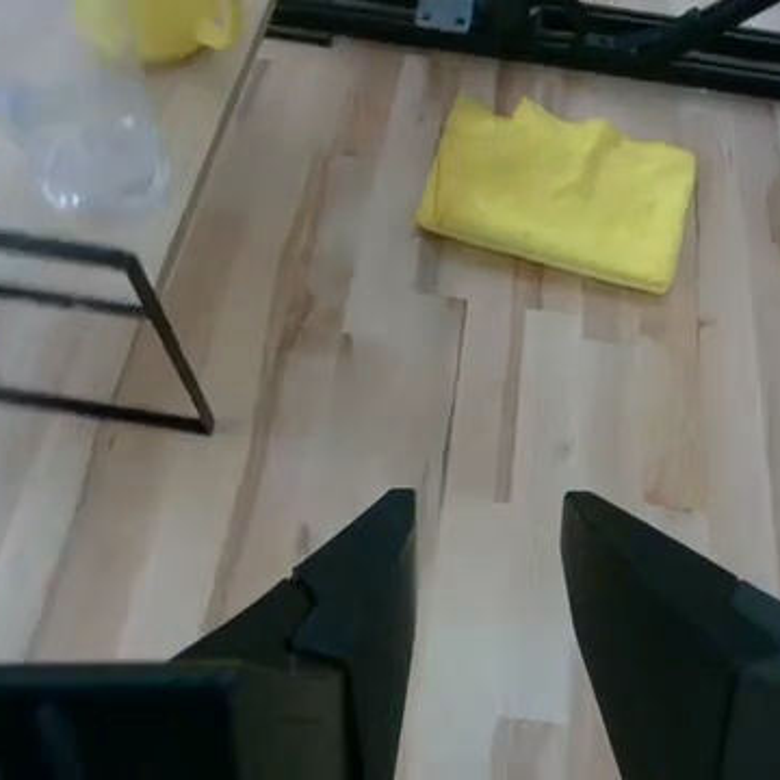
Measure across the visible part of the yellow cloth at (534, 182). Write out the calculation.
Actual size ≈ 23.1 cm
Edge pixels: (437, 155), (685, 224)
Size in the image = √((685 - 437)² + (224 - 155)²) = 257 px
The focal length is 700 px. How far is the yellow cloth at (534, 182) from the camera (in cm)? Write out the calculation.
Distance from the camera = focal length × actual size / size in the image = 700 × 23.1 / 257 = 62.9 cm
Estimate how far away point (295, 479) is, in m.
0.472
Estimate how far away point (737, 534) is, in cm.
47.7
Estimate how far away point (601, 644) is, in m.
0.093
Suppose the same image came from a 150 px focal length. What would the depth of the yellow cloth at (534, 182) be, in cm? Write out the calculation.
Distance from the camera = focal length × actual size / size in the image = 150 × 23.1 / 257 = 13.5 cm
